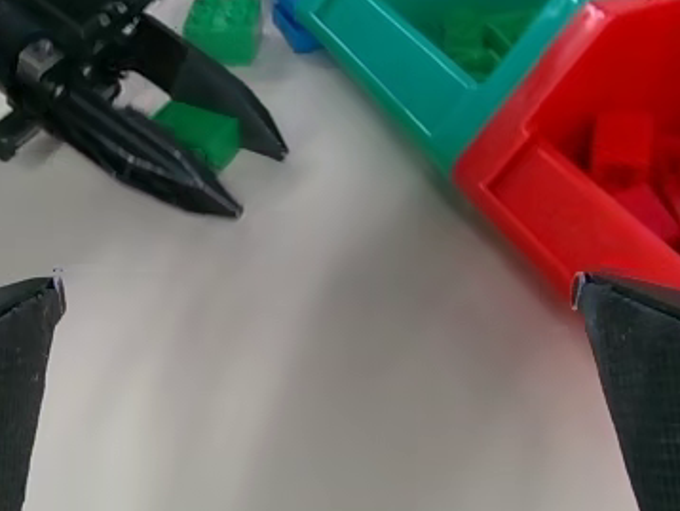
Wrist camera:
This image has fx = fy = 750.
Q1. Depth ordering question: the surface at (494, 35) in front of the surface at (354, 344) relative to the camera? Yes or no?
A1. No.

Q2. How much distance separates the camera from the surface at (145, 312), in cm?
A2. 24.7 centimetres.

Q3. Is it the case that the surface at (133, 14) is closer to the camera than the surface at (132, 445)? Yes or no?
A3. No.

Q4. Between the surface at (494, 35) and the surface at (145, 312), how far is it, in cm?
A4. 18.5 centimetres.

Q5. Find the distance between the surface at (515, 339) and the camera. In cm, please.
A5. 23.8 centimetres.

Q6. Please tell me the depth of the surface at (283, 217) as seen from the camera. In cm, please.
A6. 27.8 centimetres.

